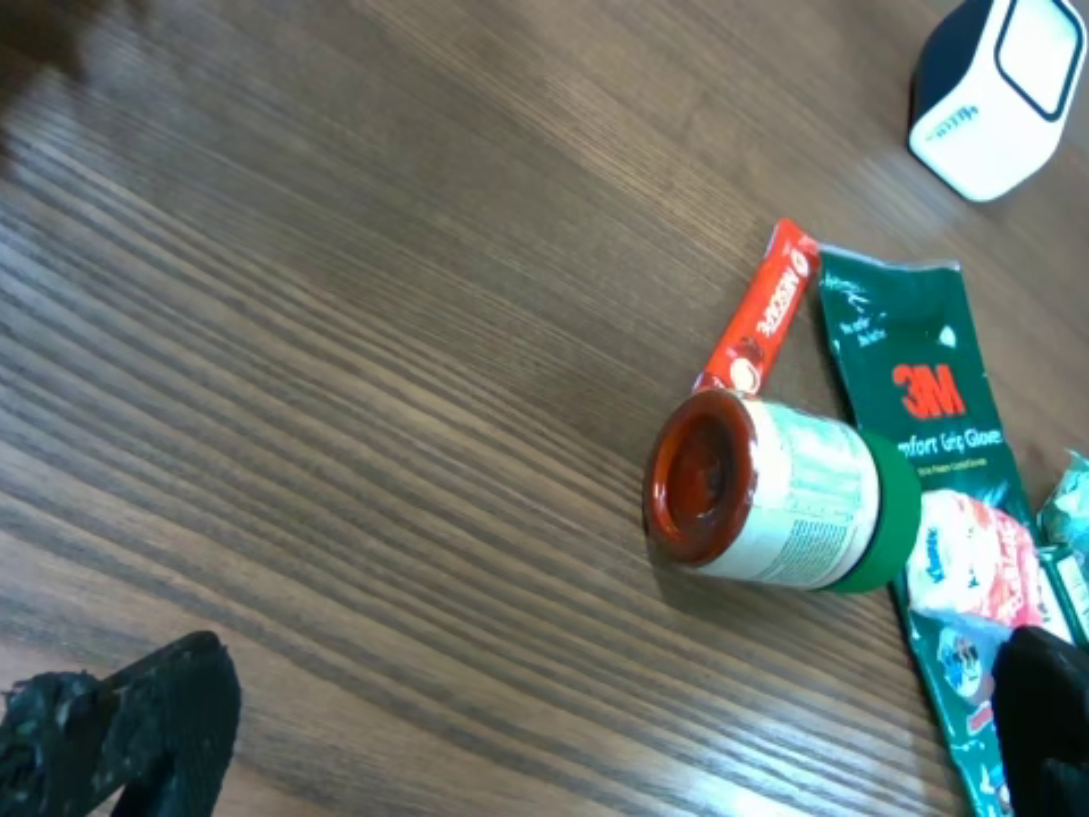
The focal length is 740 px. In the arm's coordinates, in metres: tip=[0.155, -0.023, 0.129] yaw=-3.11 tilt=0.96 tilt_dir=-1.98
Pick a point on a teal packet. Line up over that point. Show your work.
Teal packet: at (897, 307)
Going straight down, the gripper lands at: (345, 686)
Offset right in the picture ≈ 0.259 m
Offset up in the picture ≈ 0.196 m
Picture right, in the arm's axes = (cos(yaw), sin(yaw)) = (cos(-3.11), sin(-3.11)) = (-1.000, -0.032)
Picture up, in the arm's axes = (-sin(yaw), cos(yaw)) = (0.032, -1.000)
Move = offset right * picture right + offset up * picture up = 0.259 * (-1.000, -0.032) + 0.196 * (0.032, -1.000) = (-0.253, -0.204) m
New position = tip + move = (0.155, -0.023) + (-0.253, -0.204) = (-0.098, -0.227) m
Length of the move = sqrt((-0.253)^2 + (-0.204)^2) = 0.325 m
Lined up to begin with (within 0.02 m)? 0.325 >= 0.02, so no
